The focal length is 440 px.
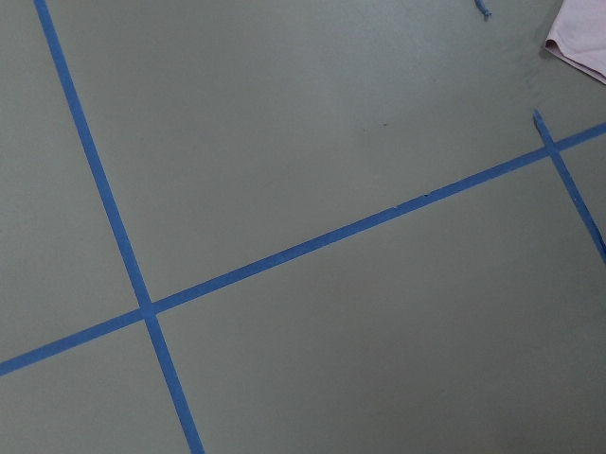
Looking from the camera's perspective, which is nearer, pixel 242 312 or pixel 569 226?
pixel 242 312

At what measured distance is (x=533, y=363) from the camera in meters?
0.390

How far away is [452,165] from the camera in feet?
1.360

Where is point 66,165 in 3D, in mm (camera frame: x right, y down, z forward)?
(-208, -57, 387)

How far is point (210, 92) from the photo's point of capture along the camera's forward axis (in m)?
0.408

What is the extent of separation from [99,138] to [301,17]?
222mm

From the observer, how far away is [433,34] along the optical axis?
0.435 meters

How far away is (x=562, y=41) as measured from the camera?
0.445 meters

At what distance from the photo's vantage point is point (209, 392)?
36.6 centimetres

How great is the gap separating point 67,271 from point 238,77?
230 millimetres

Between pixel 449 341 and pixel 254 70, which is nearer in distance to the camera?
pixel 449 341

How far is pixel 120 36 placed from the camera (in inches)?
16.11

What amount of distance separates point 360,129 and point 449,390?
0.247 metres

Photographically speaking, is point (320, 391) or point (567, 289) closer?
point (320, 391)

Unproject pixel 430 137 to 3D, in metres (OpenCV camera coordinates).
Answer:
(0.120, -0.087, 0.417)

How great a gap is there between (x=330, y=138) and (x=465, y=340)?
0.218 m

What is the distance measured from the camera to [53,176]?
385mm

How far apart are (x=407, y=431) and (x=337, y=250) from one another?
16.5 cm

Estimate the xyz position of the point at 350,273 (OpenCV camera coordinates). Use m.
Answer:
(0.042, 0.039, 0.391)

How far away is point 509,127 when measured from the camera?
0.425m

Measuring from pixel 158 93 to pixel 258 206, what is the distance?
14.0 centimetres
